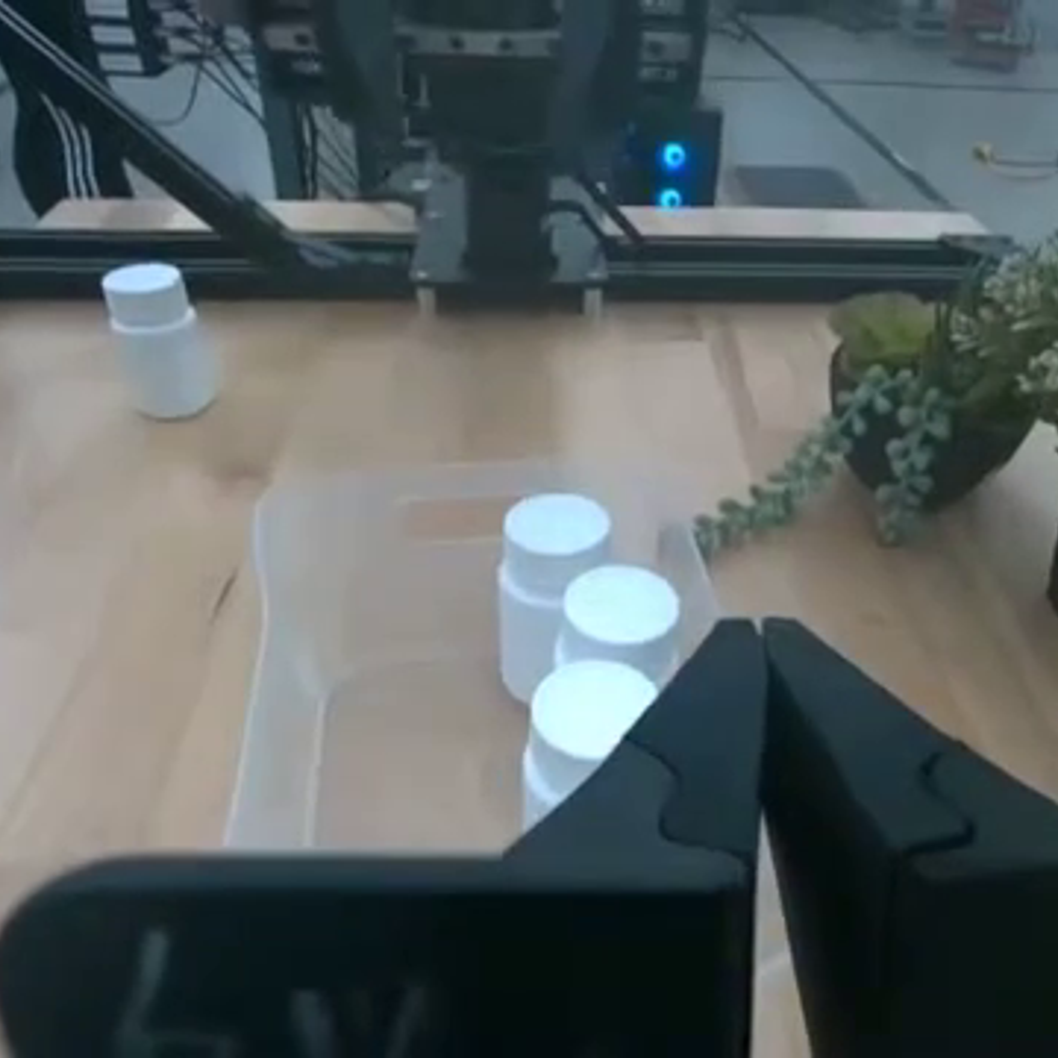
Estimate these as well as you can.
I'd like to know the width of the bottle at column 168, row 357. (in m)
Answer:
0.040 m.
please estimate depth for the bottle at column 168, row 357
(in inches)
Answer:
18.5 in.
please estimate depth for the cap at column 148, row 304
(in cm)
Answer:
45.6 cm.
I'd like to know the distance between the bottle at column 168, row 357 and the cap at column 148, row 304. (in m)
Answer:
0.028 m.
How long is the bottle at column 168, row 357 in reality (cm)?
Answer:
7.7 cm.
